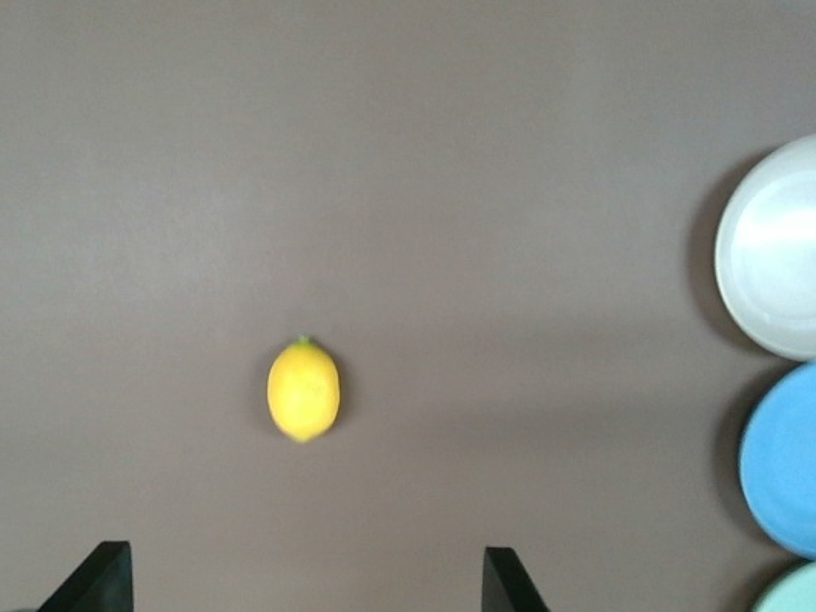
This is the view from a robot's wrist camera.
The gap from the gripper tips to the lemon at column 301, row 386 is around 357 millimetres.
